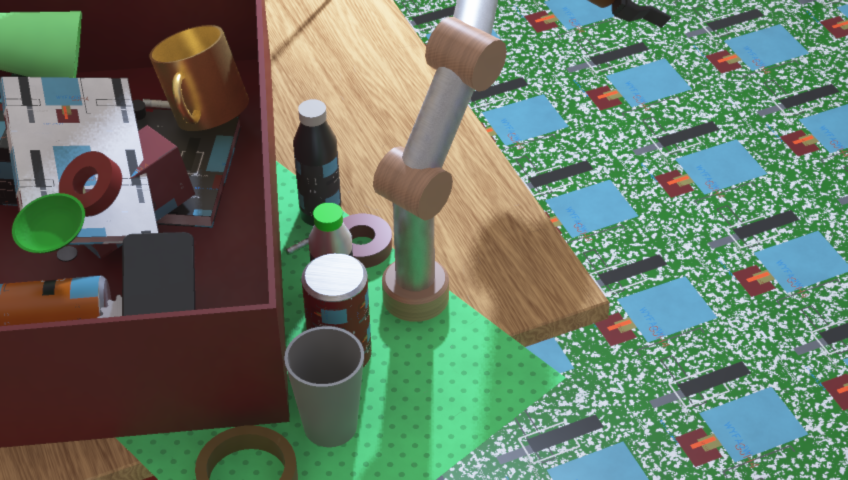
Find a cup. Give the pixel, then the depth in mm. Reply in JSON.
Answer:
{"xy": [326, 365], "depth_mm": 1550}

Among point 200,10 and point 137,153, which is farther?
point 200,10

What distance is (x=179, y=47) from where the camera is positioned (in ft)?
6.116

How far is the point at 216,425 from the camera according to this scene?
1.567 m

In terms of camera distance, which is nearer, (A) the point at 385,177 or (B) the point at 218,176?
(A) the point at 385,177

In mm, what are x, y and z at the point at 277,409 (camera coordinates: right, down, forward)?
(-147, 170, 1559)

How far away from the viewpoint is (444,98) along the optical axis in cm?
152.9

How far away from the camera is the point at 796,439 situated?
7.701ft

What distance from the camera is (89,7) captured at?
1.910 meters

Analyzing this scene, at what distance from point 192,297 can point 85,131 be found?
0.244m

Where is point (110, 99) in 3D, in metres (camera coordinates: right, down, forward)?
(-0.350, -0.157, 1.735)

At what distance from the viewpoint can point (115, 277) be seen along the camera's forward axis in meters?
1.719

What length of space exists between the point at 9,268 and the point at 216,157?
0.890ft

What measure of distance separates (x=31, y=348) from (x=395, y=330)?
0.394m

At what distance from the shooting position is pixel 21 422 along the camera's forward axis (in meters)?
1.533

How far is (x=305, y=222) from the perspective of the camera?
5.841 ft

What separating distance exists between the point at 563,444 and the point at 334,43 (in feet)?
2.393

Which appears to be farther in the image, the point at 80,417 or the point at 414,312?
the point at 414,312
